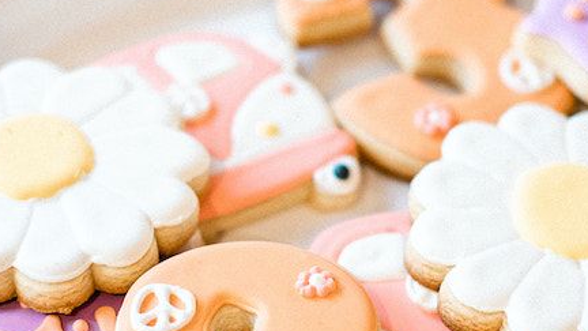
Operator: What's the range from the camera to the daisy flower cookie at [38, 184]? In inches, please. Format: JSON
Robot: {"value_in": 22.2}
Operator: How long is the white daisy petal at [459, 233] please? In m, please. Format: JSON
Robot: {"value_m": 0.026}
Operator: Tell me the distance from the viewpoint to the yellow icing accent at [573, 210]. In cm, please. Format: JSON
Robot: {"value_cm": 56.7}
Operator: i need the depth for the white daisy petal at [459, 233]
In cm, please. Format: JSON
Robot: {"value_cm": 55.9}
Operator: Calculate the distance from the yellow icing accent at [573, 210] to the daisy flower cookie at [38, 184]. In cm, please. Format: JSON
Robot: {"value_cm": 13.7}
